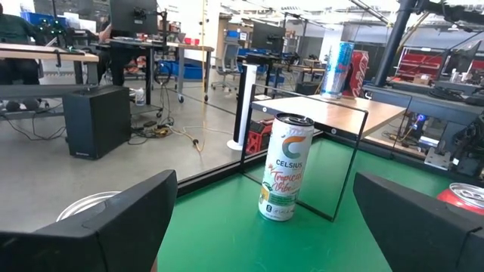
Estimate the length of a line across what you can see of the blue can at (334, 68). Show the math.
Physical size ≈ 5.2 cm
Opposite edges: (326, 67), (347, 72)
Size in the image = √((347 - 326)² + (72 - 67)²) = 22 px
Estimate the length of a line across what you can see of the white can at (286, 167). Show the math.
Physical size ≈ 5.4 cm
Opposite edges: (265, 163), (303, 171)
Size in the image = √((303 - 265)² + (171 - 163)²) = 39 px
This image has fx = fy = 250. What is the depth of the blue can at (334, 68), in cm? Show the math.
Distance from the camera = focal length × physical size / size in the image = 250 × 5.2 / 22 = 59.1 cm
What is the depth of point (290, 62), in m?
3.854
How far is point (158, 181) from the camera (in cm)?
9.0
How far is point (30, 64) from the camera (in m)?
2.118
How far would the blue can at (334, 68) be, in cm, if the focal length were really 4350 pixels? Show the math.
Distance from the camera = focal length × physical size / size in the image = 4350 × 5.2 / 22 = 1028.2 cm
